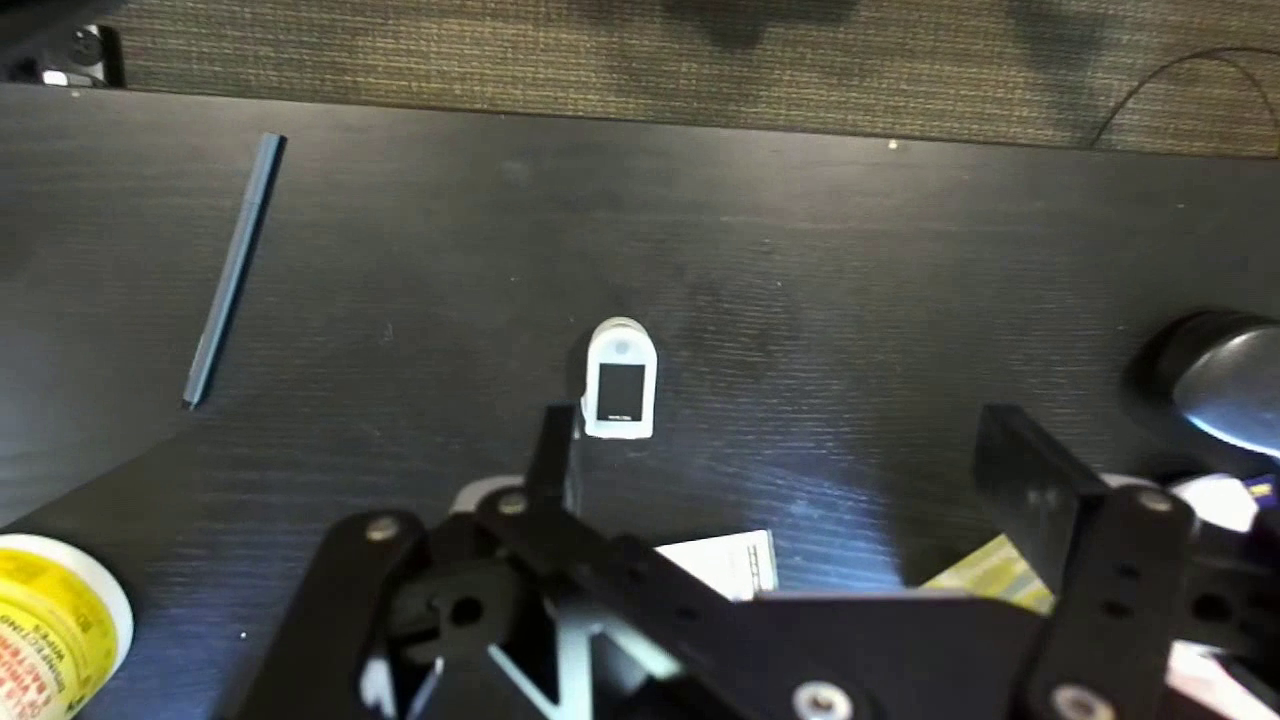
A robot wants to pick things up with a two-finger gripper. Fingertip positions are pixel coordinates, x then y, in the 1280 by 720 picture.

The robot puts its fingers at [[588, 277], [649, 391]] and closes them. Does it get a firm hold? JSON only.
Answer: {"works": false, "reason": "finger_hits_object"}

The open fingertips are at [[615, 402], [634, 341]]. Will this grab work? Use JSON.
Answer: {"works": false, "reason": "too_narrow"}

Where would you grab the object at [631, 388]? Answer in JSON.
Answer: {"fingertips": [[569, 371], [669, 371]]}

